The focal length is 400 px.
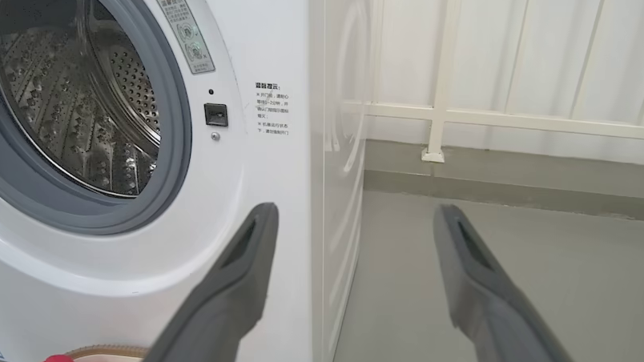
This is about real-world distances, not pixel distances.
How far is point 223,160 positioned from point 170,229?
12.7 centimetres

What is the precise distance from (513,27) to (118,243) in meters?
1.254

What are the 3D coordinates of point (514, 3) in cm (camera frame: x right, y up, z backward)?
(59.8, 55.4, -118.8)

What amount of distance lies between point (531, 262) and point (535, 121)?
0.504 metres

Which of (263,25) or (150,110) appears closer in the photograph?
(263,25)

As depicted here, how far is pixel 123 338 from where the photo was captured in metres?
0.557

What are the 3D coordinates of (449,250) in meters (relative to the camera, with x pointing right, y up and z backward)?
(0.031, -0.017, -0.093)

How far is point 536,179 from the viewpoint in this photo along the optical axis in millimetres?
1199

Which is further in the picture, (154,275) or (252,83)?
(154,275)

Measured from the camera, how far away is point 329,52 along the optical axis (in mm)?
382

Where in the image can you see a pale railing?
(456, 24)

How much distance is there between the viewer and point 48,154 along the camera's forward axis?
1.926 feet

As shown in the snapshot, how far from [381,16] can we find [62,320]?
110.3 cm

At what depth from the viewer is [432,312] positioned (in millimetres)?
797

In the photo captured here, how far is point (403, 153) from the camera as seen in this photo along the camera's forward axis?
137.3cm

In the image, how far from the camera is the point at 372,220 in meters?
1.124

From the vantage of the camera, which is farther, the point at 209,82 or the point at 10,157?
the point at 10,157

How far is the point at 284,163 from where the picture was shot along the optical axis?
1.248 ft
